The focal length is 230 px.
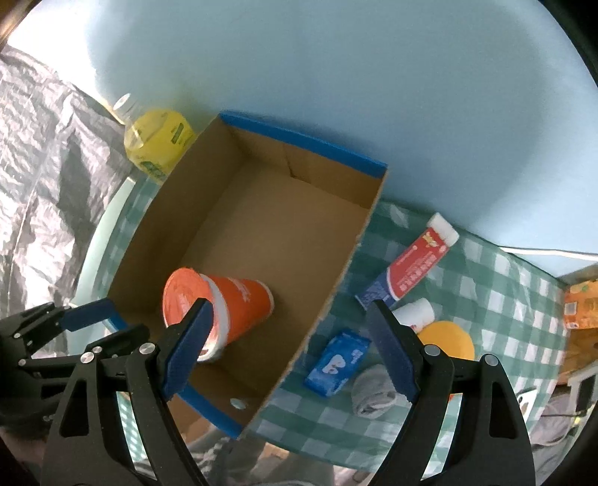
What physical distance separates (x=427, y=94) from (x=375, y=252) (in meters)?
0.205

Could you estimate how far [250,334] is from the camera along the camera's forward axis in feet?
0.941

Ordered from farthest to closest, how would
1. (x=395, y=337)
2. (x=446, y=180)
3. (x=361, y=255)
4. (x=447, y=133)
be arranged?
(x=361, y=255), (x=446, y=180), (x=447, y=133), (x=395, y=337)

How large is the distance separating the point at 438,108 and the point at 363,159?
97mm

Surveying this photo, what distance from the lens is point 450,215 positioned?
0.871ft

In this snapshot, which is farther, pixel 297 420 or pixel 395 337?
pixel 297 420

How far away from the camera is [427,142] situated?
0.186 metres

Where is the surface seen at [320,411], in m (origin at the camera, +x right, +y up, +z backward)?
(0.032, -0.213, -0.245)

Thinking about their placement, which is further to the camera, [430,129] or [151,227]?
[151,227]

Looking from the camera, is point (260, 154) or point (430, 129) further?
point (260, 154)

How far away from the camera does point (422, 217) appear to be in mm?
285

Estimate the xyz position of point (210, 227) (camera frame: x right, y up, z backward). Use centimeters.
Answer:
(-13.0, 3.5, -33.4)

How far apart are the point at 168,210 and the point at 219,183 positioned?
0.310 ft

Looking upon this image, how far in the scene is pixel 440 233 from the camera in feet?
0.854

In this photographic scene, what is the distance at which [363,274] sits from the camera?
287mm

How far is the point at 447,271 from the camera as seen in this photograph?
264 mm

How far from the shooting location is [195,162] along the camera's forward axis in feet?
0.885

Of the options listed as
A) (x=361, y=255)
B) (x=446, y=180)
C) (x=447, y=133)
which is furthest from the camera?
(x=361, y=255)

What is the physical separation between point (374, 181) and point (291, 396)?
28.7 cm

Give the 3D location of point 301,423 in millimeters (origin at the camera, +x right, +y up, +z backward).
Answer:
(8, -231, -241)

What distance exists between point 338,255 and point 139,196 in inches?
16.71

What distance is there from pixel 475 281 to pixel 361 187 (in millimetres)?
215

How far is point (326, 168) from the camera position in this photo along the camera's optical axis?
26.9 centimetres
